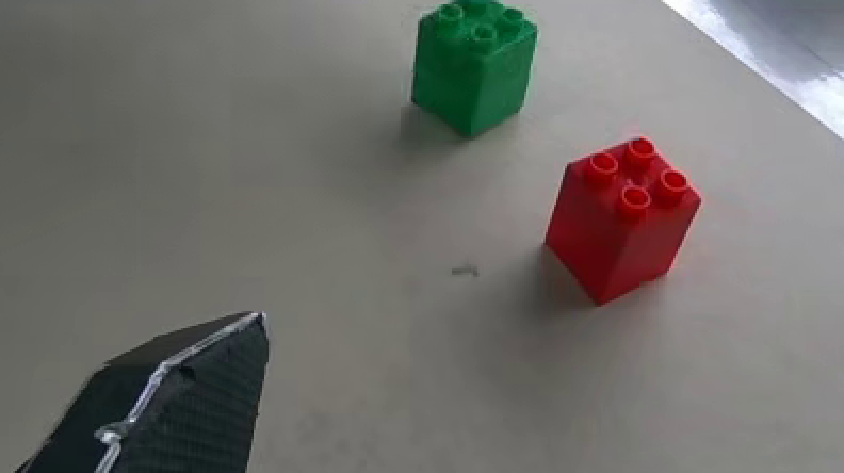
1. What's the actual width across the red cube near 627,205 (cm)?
For the red cube near 627,205, the width is 5 centimeters.
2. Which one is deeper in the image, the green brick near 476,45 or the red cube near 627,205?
Of the two, the red cube near 627,205 and the green brick near 476,45, the farther is the green brick.
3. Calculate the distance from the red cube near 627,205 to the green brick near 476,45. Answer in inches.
Going straight from the red cube near 627,205 to the green brick near 476,45 covers 3 inches.
